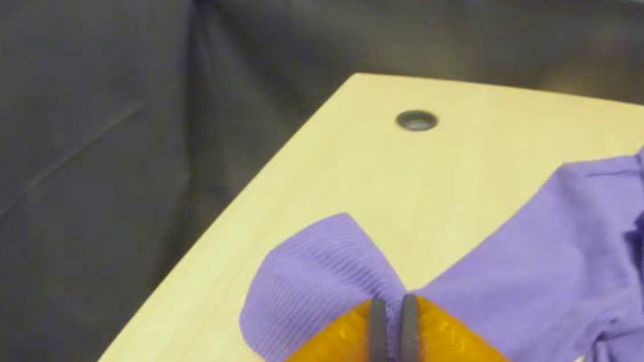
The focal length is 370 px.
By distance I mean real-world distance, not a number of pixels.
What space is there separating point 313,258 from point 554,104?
1.568ft

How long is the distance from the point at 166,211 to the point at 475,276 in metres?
0.786

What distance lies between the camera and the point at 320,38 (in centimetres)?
65.5

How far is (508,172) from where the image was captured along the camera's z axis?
0.338 metres

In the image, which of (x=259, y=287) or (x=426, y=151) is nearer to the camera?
(x=259, y=287)

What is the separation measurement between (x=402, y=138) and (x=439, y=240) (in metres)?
0.182

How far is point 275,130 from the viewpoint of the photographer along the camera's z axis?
86.4cm

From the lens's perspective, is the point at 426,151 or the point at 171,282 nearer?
the point at 171,282

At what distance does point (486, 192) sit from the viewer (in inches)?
12.56

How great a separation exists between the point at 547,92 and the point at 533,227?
1.160 feet

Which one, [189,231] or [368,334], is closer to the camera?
[368,334]

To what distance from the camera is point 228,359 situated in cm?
22.0

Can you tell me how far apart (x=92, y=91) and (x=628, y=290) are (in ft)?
2.743

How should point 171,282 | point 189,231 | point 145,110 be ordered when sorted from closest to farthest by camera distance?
point 171,282 → point 145,110 → point 189,231

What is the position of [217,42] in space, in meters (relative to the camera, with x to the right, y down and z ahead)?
(-0.260, -0.360, 0.784)

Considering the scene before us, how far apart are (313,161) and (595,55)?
472 millimetres

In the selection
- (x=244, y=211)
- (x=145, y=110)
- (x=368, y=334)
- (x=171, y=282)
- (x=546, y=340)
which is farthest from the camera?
(x=145, y=110)

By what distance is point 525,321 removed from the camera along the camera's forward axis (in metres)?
0.193

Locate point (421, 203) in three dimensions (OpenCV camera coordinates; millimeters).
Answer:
(90, 24, 324)

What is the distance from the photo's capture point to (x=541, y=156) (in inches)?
13.79

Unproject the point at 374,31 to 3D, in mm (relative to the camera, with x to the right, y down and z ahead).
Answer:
(86, -301, 591)

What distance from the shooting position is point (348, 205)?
0.338 meters

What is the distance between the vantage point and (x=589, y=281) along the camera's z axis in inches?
7.98
